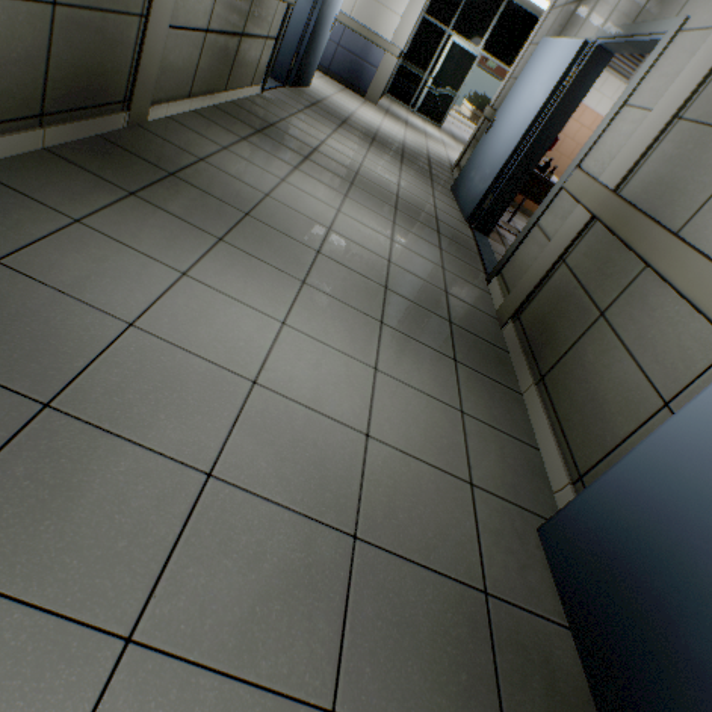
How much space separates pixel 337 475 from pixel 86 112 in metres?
2.53

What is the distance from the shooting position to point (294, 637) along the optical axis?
3.93 ft

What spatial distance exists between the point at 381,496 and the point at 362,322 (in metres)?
1.18

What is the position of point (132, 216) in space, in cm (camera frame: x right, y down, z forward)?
(-110, -68, 239)

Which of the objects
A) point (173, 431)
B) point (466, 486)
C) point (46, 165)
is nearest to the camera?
point (173, 431)

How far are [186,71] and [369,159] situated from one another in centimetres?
280

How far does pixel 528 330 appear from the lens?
3341mm

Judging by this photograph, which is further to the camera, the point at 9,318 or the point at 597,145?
the point at 597,145

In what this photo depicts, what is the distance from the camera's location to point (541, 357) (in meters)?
3.01

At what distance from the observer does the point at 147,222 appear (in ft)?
7.92

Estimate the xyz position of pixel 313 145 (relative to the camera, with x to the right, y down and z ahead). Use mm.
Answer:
(-459, -2254, 5298)

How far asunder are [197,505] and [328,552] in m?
0.42

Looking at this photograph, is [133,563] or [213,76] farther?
[213,76]

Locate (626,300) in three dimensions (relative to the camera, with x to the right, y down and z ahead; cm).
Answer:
(139, -28, 251)

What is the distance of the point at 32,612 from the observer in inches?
38.7

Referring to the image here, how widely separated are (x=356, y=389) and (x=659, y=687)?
1.42m

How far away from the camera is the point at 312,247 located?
3168 millimetres

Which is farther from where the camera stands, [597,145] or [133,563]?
[597,145]

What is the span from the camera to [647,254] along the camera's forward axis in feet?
8.01

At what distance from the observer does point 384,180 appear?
18.5 ft

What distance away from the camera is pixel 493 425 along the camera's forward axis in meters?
2.51

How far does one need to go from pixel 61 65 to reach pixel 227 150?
5.02 ft

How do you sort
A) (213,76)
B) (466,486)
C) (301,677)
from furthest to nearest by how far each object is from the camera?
(213,76), (466,486), (301,677)
